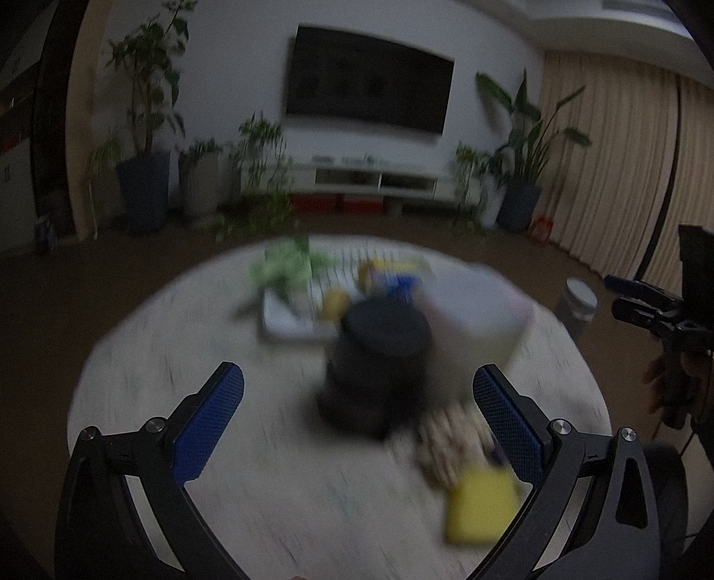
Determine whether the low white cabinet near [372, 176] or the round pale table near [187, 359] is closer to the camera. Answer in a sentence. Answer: I'd say the round pale table.
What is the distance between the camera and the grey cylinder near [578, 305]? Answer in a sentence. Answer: The grey cylinder near [578, 305] sits about 91.7 cm away.
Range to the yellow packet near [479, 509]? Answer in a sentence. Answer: I'd estimate 15.2 cm.
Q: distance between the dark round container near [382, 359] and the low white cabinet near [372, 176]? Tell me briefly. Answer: 205.9 cm or so.
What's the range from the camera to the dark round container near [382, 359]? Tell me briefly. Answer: Roughly 18.4 cm from the viewpoint.
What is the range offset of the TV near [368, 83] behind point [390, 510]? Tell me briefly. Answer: Around 154.6 cm deeper.
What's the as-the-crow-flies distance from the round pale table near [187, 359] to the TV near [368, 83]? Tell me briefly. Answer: Estimated: 222.3 cm.
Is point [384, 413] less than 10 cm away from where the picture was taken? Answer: Nope.
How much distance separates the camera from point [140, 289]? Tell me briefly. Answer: Maybe 105.5 cm.
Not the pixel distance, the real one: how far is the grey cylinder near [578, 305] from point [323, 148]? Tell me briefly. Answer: 197.5 cm
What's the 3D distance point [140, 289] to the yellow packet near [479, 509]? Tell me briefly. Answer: Around 146.5 cm.
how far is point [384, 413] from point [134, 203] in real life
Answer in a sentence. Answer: I get 198.6 cm.
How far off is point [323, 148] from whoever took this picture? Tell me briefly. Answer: Roughly 196.1 cm from the viewpoint.
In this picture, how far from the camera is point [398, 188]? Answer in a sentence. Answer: That's 210.0 cm.
